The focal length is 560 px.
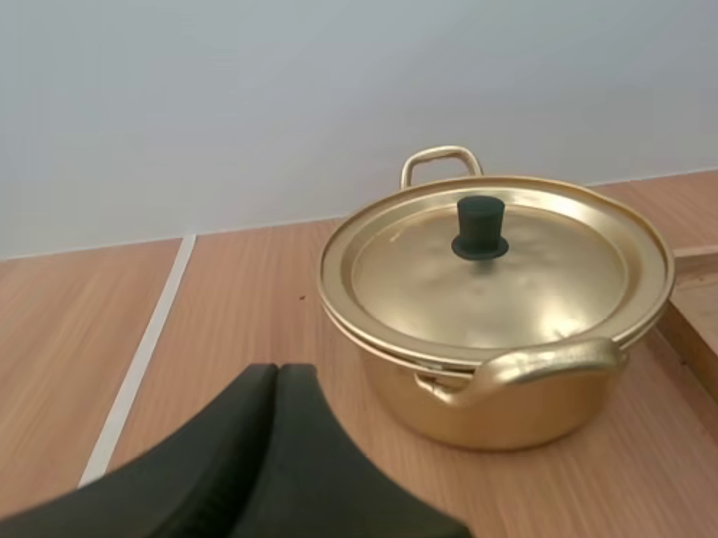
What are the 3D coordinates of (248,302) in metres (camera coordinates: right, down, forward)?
(-0.079, 0.024, 0.402)

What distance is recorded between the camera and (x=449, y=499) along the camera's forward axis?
25.4cm

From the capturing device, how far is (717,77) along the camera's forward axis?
44.5 cm

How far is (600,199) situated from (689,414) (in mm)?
117

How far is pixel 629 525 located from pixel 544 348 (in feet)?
0.326

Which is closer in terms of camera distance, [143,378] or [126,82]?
[143,378]

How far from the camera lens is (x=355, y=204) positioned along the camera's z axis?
492 millimetres

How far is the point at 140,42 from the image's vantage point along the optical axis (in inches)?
16.11

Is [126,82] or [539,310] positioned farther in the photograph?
[126,82]

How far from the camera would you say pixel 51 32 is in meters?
0.401

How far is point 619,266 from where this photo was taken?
0.269m

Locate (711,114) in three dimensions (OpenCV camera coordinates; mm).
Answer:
(289, -127, 462)

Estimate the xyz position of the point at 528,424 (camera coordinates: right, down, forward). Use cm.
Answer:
(7.3, 6.7, 24.7)

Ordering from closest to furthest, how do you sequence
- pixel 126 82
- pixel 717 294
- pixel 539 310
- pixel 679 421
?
pixel 539 310 < pixel 679 421 < pixel 717 294 < pixel 126 82

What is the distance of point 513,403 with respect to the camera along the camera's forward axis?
0.230 metres

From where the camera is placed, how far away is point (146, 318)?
398 millimetres

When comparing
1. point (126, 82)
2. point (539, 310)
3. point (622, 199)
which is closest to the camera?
point (539, 310)

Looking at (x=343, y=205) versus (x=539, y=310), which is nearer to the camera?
(x=539, y=310)

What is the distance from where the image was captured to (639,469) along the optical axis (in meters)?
0.256

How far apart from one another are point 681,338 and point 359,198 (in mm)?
270

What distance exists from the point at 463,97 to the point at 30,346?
37.2 centimetres

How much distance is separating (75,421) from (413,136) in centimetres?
32.0

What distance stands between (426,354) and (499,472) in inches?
3.09
